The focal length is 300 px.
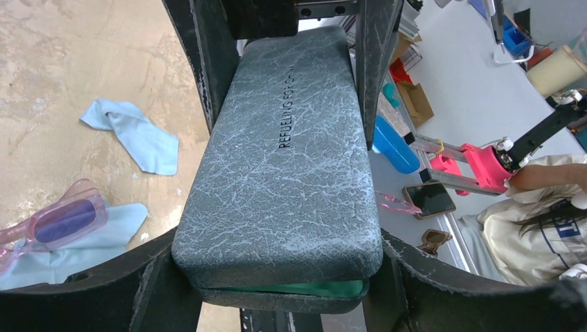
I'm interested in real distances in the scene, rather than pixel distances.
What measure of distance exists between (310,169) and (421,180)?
706 millimetres

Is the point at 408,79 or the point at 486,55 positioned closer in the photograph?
the point at 486,55

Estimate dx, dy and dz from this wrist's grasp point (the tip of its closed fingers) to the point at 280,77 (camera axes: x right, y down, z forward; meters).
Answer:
(-0.001, -0.070, 0.002)

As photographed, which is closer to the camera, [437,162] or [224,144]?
[224,144]

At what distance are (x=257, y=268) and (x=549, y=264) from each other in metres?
1.020

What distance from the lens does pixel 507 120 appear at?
2099 millimetres

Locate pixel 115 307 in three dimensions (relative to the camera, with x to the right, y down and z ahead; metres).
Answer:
(-0.041, 0.031, 0.067)

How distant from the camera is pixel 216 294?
0.097 m

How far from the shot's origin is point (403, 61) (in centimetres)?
296.6

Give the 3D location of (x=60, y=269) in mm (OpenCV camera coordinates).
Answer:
(-221, 94, 273)

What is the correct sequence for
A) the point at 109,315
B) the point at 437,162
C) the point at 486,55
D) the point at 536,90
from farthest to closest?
the point at 486,55, the point at 536,90, the point at 437,162, the point at 109,315

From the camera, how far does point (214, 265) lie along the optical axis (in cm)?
8.8

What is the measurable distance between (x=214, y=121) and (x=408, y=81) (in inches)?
117.95

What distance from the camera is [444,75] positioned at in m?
2.552

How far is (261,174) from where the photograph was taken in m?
0.105

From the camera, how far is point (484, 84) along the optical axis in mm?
2270

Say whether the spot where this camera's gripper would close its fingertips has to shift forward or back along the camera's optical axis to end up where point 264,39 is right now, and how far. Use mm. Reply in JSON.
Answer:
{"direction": "forward", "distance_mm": 40}

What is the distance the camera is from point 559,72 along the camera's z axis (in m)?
1.948

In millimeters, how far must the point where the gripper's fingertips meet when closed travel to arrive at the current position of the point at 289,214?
58

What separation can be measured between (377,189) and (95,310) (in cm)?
58.9

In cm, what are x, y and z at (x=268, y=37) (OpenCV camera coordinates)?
(-1.8, -8.2, 18.5)

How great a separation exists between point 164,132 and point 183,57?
0.174 m

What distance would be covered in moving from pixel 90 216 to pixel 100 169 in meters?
0.068

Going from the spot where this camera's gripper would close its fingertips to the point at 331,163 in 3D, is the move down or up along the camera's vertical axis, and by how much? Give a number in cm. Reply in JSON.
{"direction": "up", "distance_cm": 2.6}

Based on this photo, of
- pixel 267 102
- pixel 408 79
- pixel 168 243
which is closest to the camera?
pixel 168 243

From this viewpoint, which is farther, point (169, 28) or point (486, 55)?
point (486, 55)

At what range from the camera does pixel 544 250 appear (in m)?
0.808
